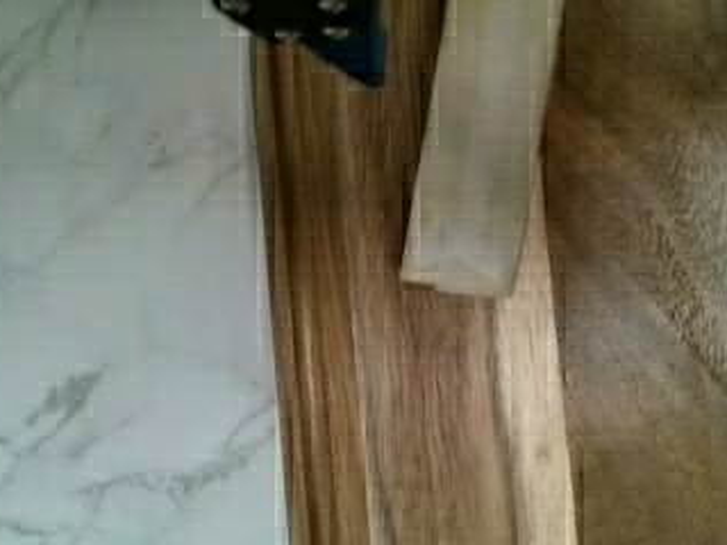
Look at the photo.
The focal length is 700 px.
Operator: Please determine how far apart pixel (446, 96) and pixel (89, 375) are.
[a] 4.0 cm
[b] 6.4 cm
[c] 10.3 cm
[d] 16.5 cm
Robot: [d] 16.5 cm
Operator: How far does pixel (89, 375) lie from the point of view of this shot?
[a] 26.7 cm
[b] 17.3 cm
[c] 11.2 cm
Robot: [a] 26.7 cm
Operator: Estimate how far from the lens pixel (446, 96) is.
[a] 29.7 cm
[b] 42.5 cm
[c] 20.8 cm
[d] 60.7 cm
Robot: [c] 20.8 cm
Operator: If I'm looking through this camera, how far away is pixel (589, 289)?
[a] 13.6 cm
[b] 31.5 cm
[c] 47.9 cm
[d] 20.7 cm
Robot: [d] 20.7 cm
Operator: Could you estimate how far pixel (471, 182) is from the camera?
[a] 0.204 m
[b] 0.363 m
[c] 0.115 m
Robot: [a] 0.204 m
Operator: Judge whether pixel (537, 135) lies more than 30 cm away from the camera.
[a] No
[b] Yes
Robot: [a] No
